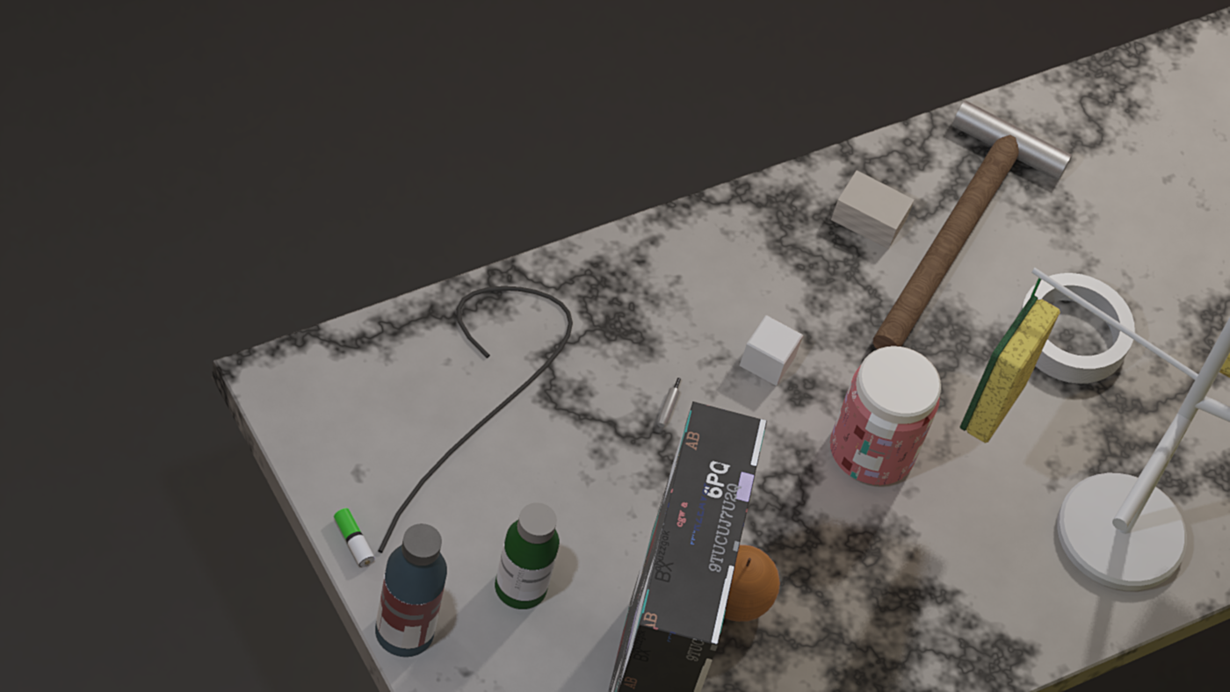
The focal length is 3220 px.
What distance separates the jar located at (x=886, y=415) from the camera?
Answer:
8.7 feet
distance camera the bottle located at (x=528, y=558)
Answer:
8.4 feet
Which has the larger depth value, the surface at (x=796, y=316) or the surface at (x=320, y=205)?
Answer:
the surface at (x=320, y=205)
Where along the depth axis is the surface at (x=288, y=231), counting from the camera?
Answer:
11.8 feet
